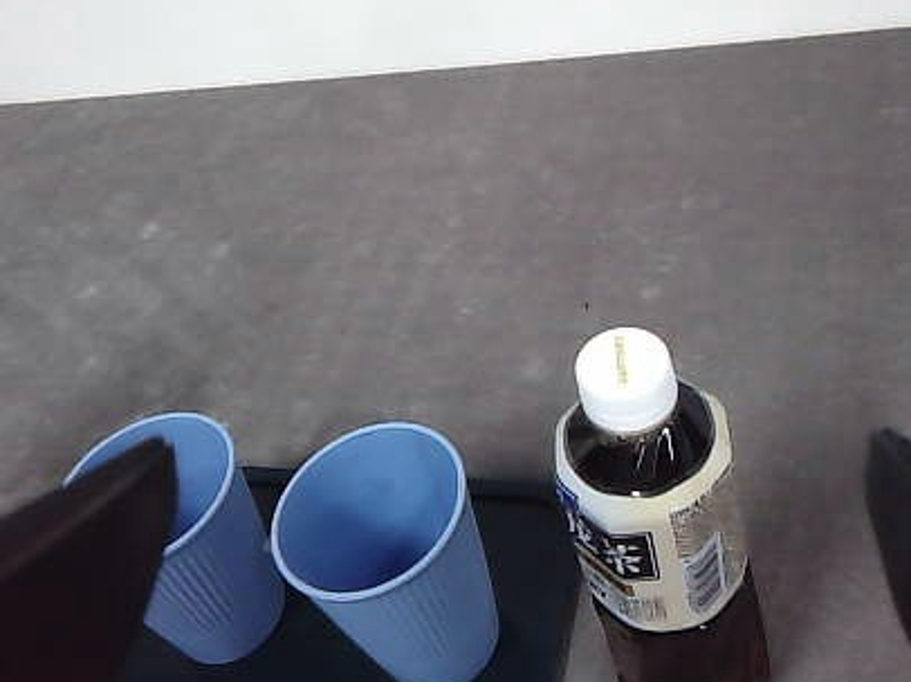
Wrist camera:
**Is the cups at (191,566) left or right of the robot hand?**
left

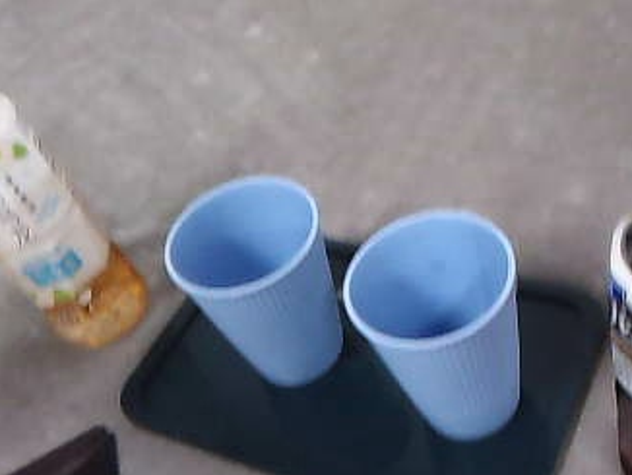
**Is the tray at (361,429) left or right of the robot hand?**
left

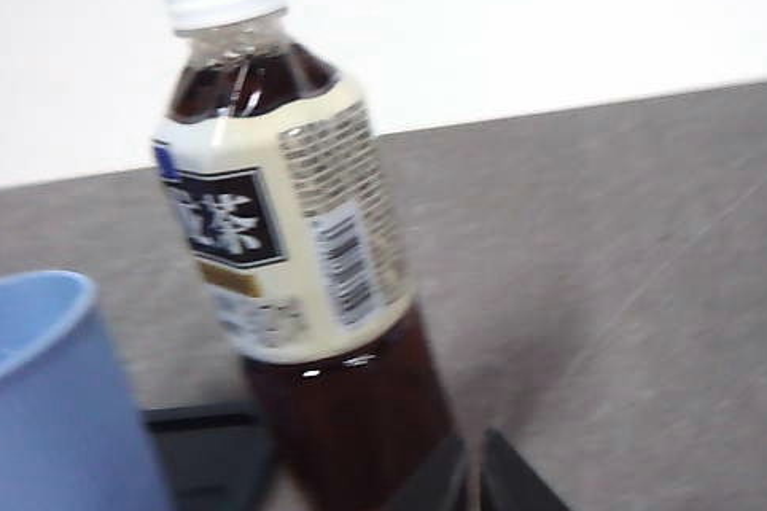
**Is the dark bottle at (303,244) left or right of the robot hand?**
left

